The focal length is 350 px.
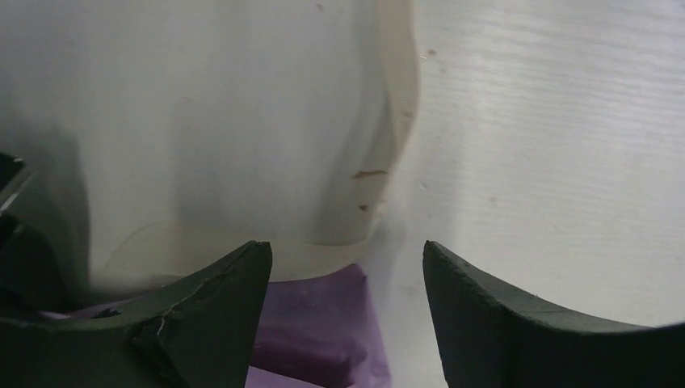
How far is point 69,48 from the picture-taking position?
0.447 ft

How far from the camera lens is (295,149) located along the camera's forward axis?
0.15m

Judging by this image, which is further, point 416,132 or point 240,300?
point 416,132

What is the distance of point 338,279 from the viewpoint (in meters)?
0.18

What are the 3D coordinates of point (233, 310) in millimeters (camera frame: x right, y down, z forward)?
(-33, 31, 100)

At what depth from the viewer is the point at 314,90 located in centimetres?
14.5

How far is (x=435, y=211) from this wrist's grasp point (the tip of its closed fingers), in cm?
5.1

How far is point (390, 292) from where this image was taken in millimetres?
189

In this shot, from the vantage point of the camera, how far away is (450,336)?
103 mm

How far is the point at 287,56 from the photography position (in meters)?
0.14

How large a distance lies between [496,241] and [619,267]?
7.2 cm

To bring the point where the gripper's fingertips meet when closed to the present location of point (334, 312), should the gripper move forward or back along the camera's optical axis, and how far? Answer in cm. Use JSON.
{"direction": "forward", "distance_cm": 3.6}

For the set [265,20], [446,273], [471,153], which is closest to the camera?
[446,273]

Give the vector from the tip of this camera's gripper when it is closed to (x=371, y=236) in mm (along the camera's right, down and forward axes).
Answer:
(13, -2, 25)

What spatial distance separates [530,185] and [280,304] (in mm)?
137

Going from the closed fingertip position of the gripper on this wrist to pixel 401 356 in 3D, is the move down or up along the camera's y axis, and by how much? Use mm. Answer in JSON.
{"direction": "down", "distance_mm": 73}

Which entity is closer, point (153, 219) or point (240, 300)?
point (240, 300)

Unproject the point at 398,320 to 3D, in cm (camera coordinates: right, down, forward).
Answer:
(2.8, 6.6, 19.8)

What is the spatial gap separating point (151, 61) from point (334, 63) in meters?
0.07

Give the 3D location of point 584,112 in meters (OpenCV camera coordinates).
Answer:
(0.104, -0.040, 0.154)

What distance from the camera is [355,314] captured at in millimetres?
187

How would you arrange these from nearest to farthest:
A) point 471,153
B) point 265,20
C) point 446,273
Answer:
1. point 446,273
2. point 265,20
3. point 471,153

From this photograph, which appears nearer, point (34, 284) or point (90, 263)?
point (34, 284)

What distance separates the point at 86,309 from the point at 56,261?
35 mm

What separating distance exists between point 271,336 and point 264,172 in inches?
3.47

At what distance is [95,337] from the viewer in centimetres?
4.7

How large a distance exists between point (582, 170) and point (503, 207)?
40mm
